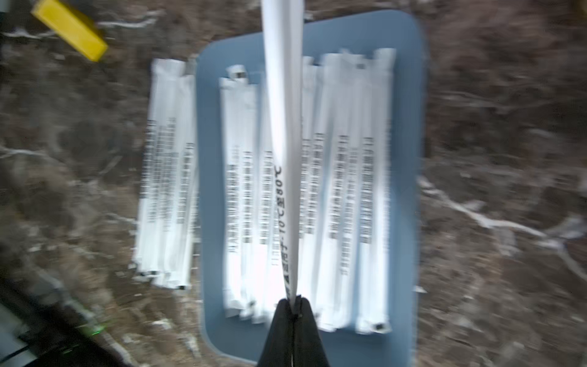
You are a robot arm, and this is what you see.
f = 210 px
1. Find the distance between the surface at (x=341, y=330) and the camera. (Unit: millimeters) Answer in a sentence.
Relative to the camera, the surface at (x=341, y=330) sits at a depth of 203mm.
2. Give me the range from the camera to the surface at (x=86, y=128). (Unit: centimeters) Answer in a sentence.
From the viewpoint of this photo, the surface at (x=86, y=128) is 28.0cm away.
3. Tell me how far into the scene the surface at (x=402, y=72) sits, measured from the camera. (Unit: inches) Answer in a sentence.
The surface at (x=402, y=72) is at a depth of 6.4in.
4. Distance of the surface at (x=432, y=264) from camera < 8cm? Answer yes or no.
No
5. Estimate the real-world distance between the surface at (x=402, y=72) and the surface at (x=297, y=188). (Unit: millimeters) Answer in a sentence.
The direct distance between the surface at (x=402, y=72) and the surface at (x=297, y=188) works out to 148mm.
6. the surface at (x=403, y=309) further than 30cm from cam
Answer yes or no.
No
